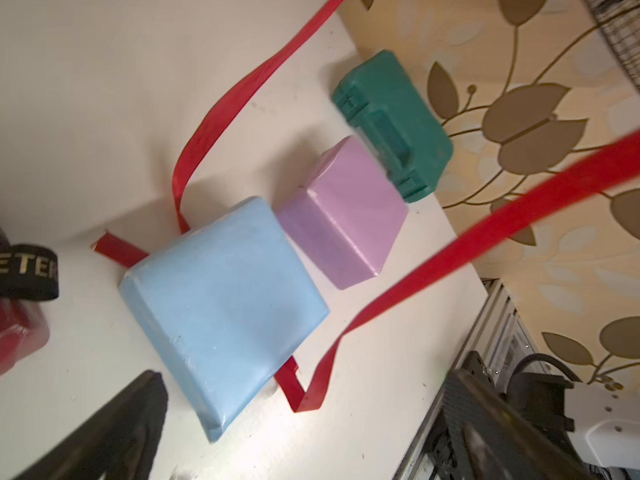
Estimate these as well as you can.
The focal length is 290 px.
The gap between the jaw tips and the red ribbon at <637, 157> is about 11.9 cm.
To grasp the lilac box at <342, 218>, the jaws have to slide right.
The light-blue paper-wrapped box at <225, 300> lies to the gripper's left.
The light-blue paper-wrapped box at <225, 300> lies ahead of the gripper tips, along the gripper axis, by 11.8 cm.
